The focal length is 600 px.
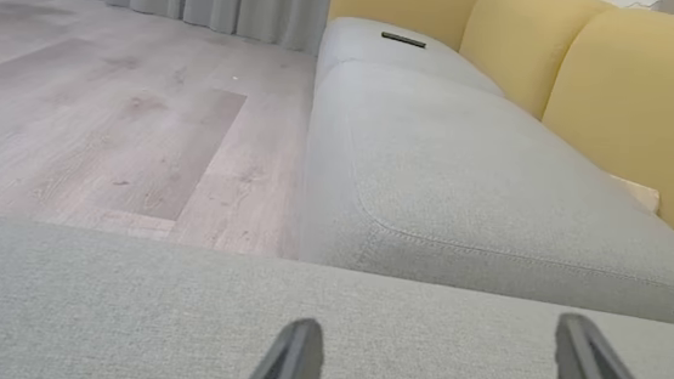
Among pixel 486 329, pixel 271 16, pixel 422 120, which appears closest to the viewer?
pixel 486 329

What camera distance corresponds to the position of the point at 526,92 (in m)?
1.81

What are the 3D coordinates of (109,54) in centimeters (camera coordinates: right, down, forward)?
(-86.4, -51.1, 256.5)

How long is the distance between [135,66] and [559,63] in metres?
1.60

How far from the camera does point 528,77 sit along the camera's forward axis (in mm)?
1823

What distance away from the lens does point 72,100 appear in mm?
1909

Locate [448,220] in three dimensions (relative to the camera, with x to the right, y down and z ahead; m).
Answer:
(0.131, 0.036, 0.691)

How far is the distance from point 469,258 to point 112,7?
337.1cm

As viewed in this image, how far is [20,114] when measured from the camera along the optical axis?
67.45 inches

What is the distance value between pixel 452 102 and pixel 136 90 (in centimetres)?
129.8

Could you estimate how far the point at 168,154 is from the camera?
65.86 inches

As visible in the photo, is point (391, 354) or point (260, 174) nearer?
point (391, 354)

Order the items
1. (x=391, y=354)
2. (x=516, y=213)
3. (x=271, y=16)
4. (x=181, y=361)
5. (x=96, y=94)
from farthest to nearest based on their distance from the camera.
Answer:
(x=271, y=16) → (x=96, y=94) → (x=516, y=213) → (x=391, y=354) → (x=181, y=361)

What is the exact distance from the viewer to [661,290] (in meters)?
0.69

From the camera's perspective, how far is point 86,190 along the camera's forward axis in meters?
1.37

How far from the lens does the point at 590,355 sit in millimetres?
85

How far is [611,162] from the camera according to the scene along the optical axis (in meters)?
1.24

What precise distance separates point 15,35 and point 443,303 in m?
2.47

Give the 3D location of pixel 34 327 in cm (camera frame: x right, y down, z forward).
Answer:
(-15.5, 7.2, 32.5)

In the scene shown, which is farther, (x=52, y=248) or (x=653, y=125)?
(x=653, y=125)

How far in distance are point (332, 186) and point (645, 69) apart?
789 mm

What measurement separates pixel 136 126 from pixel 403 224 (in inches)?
51.96

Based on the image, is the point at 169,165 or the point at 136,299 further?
the point at 169,165
